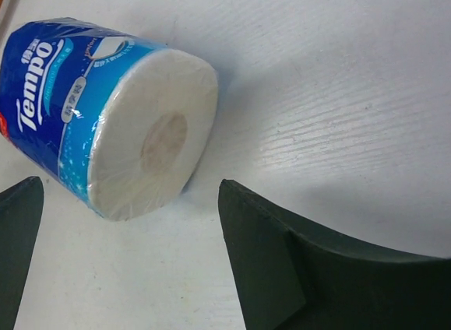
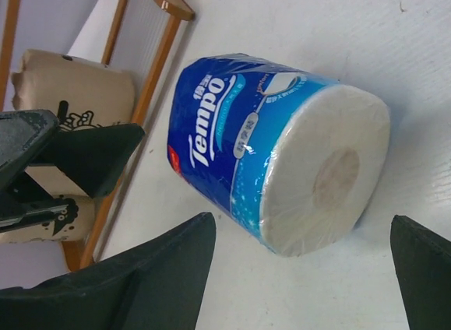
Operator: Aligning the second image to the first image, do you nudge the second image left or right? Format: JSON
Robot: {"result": "left"}
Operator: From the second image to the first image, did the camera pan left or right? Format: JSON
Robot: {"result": "right"}
